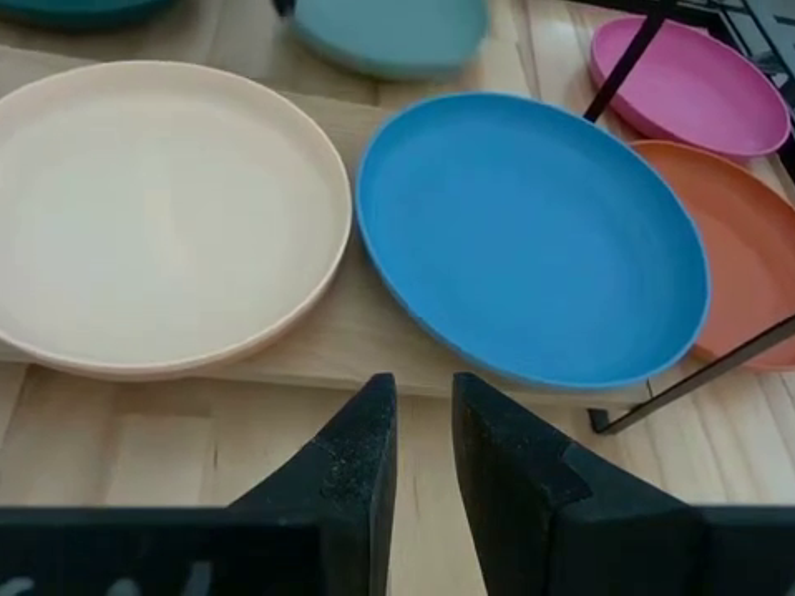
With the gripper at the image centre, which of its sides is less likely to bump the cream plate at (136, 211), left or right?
right
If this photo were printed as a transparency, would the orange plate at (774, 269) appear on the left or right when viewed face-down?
left
